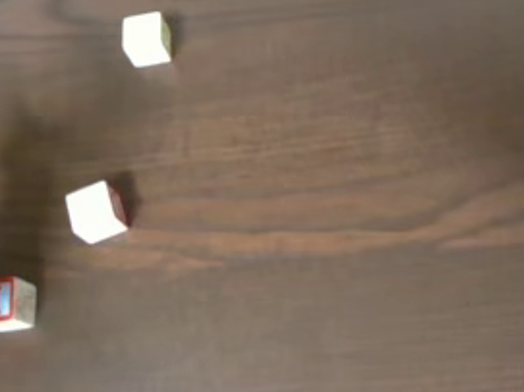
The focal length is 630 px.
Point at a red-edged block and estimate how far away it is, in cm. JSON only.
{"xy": [6, 304], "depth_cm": 41.6}
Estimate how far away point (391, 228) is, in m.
0.412
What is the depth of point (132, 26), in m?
0.491
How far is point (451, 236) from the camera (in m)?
0.401
